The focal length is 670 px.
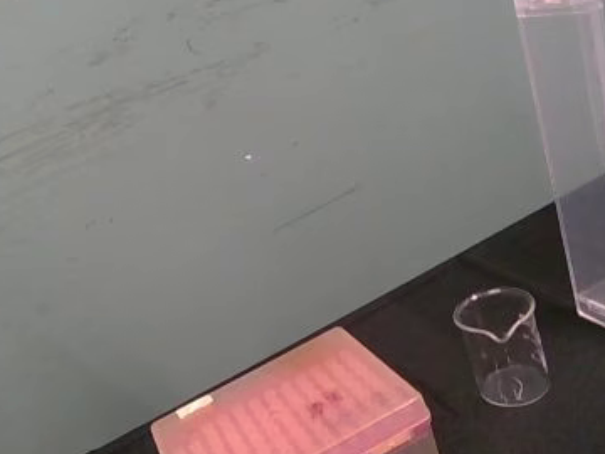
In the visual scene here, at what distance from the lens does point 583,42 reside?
0.994ft

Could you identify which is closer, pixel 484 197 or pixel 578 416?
pixel 578 416

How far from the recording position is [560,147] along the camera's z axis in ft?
1.084

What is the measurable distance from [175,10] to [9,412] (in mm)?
419

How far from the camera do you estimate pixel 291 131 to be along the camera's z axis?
67.2cm

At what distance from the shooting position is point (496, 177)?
2.592 ft

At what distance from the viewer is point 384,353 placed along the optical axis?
1.397 ft

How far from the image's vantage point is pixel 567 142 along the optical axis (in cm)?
32.6

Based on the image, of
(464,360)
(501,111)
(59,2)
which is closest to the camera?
(464,360)

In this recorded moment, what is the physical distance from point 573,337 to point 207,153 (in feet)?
1.264

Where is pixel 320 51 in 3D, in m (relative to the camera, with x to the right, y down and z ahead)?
(0.016, -0.171, 0.664)

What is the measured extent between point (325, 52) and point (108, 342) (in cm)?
35.8

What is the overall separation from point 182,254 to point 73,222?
0.112m

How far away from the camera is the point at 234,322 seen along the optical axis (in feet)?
2.301

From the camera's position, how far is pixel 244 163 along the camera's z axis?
66.1cm

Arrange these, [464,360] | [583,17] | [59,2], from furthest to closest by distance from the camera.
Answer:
[59,2] → [464,360] → [583,17]

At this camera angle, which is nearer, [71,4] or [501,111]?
[71,4]

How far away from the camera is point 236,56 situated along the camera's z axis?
0.631m

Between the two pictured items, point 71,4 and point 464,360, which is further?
point 71,4

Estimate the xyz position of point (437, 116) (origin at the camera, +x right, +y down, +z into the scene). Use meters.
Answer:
(0.142, -0.117, 0.737)

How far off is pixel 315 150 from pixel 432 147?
0.140 m

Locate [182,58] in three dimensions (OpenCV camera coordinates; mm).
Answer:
(-111, -155, 611)

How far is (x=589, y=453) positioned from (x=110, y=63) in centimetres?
47.8
